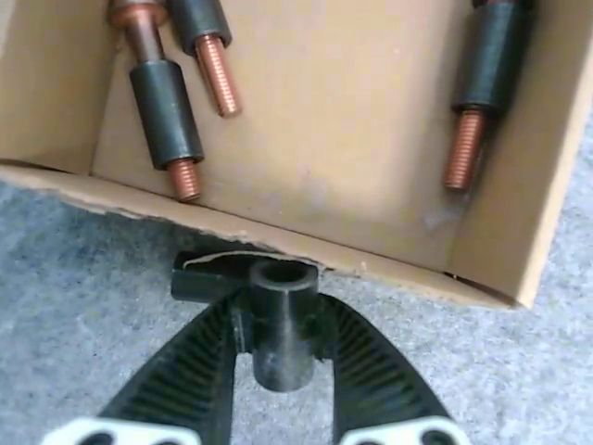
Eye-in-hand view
Input: Can you measure the surface at (558,332) to the surface at (565,304)?
Output: Roughly 0.011 meters in a straight line.
Input: Please estimate how far the surface at (109,253) lies from the surface at (82,431).
Output: Looks like 0.105 meters.
Input: Which one is more distant from the lens: the surface at (82,431) or the surface at (109,253)?
Output: The surface at (109,253) lies farther out.
Input: Say whether the surface at (565,304) is located less than 0.3 meters from the camera that shot this. Write 1 for yes and 0 for no.
Output: 1
Input: What is the distance between the camera and the surface at (78,244)?
Output: Somewhere near 0.163 meters.
